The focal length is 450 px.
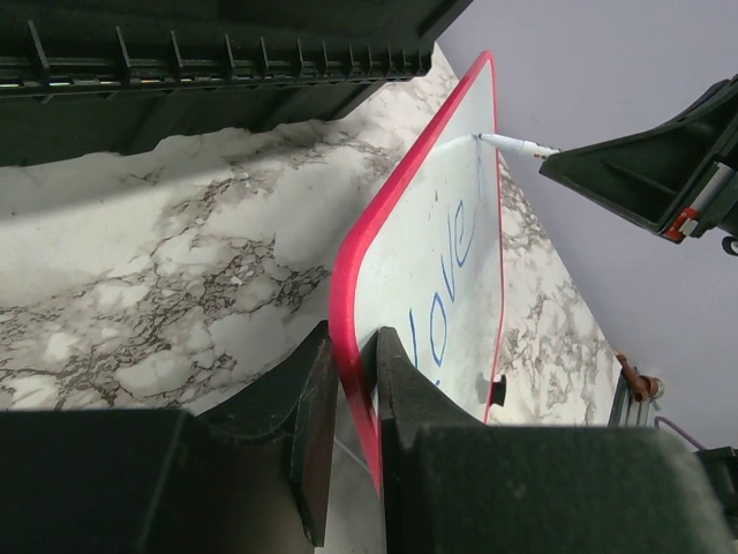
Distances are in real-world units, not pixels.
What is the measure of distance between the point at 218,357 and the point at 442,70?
682 millimetres

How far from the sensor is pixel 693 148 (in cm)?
26.8

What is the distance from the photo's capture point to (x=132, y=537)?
31 millimetres

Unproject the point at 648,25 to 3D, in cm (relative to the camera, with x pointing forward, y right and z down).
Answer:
(67.2, 41.6, -38.6)

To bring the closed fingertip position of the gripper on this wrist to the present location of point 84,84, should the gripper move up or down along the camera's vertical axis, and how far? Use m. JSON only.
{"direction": "up", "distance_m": 0.092}

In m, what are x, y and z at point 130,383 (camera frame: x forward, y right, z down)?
(0.236, -0.127, 0.053)

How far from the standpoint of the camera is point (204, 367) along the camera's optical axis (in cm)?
26.8

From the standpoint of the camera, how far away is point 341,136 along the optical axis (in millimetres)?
473

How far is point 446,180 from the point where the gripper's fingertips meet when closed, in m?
0.121

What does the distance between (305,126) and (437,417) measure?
404mm

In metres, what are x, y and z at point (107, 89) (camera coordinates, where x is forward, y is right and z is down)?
(0.173, -0.102, -0.075)

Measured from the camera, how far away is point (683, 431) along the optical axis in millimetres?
823

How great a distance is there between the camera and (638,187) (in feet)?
0.927

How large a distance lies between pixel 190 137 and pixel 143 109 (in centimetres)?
9.5

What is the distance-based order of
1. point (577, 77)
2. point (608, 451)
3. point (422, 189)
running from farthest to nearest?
point (577, 77)
point (422, 189)
point (608, 451)

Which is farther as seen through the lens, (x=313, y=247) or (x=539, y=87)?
(x=539, y=87)

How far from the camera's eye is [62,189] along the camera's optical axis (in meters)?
0.251

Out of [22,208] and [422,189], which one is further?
[22,208]

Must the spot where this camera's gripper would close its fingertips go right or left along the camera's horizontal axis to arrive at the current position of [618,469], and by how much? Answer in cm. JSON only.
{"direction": "right", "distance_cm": 2.4}

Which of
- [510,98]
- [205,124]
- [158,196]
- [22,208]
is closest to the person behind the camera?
[22,208]

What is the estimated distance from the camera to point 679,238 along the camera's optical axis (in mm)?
274

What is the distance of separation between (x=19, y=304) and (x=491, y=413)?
402 millimetres

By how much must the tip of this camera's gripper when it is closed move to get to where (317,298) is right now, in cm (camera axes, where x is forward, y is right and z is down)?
(20.7, -3.6, -0.6)

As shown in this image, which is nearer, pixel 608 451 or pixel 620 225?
pixel 608 451

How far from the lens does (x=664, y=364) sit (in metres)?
0.806

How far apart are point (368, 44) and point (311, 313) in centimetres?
19.8

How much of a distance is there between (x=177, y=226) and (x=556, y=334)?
55.4 cm
